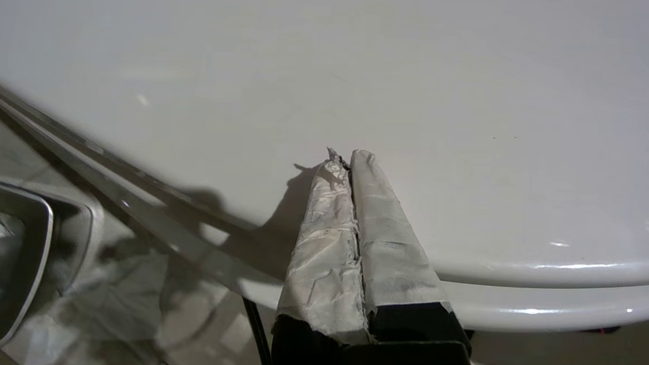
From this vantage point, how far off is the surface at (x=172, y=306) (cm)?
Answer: 70.9
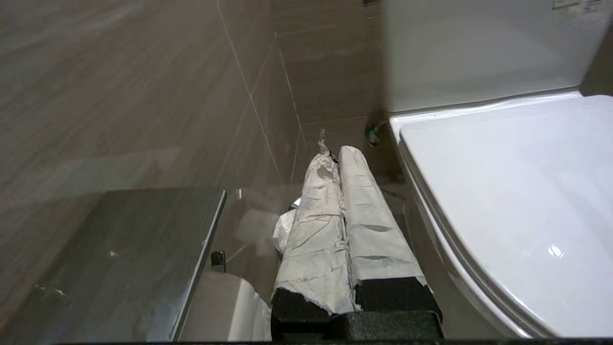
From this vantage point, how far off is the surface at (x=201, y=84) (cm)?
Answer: 42.1
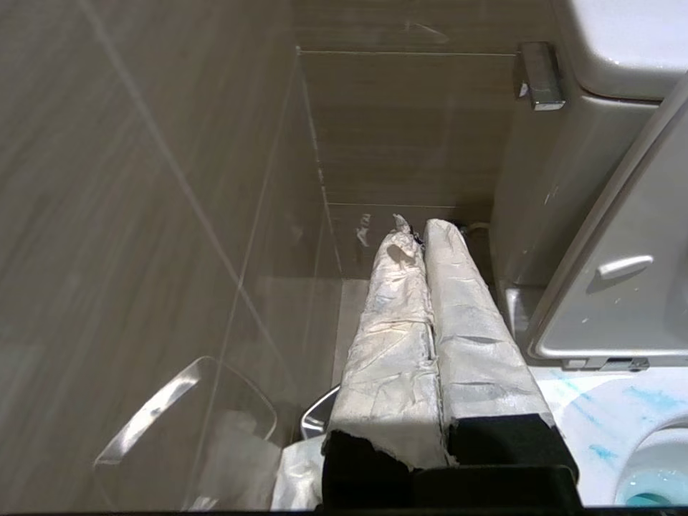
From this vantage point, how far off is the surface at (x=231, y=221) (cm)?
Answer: 41.8
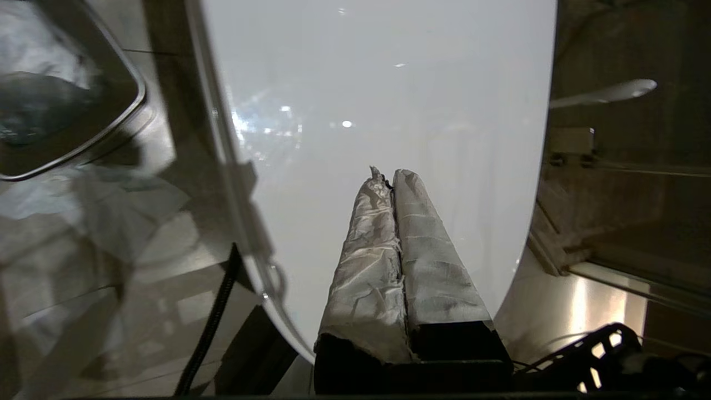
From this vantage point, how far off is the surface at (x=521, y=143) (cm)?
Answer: 45.0
